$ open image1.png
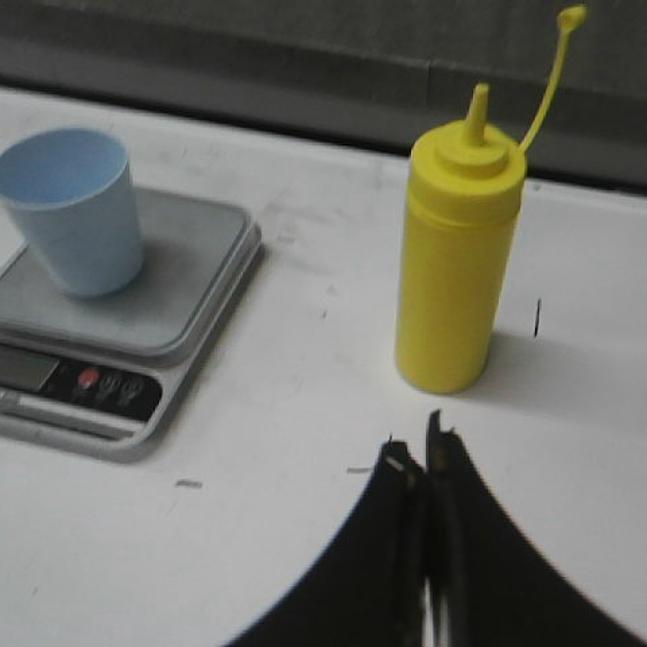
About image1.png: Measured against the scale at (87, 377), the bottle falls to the right in the image.
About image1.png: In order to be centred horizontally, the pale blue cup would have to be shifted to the right.
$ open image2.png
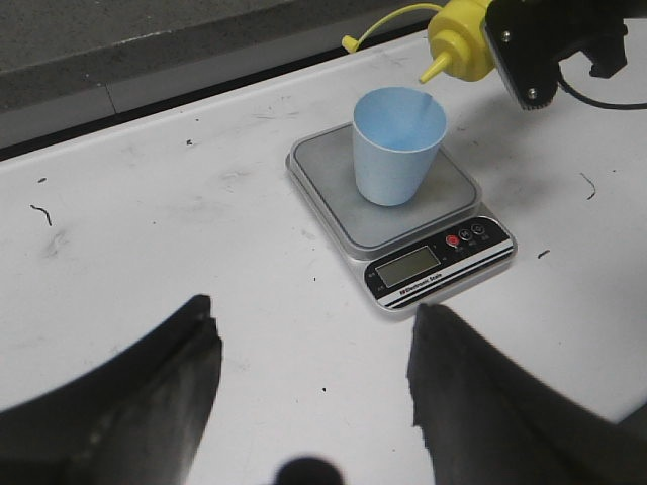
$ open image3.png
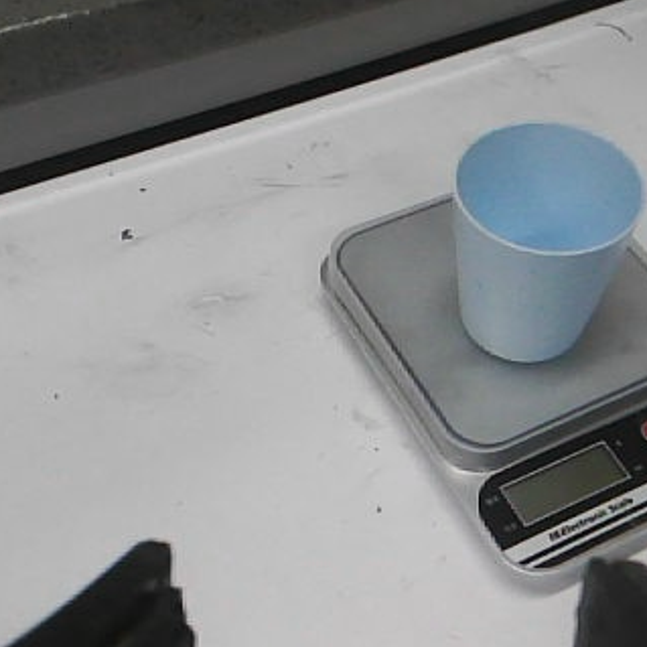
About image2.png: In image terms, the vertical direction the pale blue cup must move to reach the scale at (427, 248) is down.
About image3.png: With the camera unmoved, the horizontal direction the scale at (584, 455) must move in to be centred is left.
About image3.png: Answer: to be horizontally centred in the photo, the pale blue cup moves left.
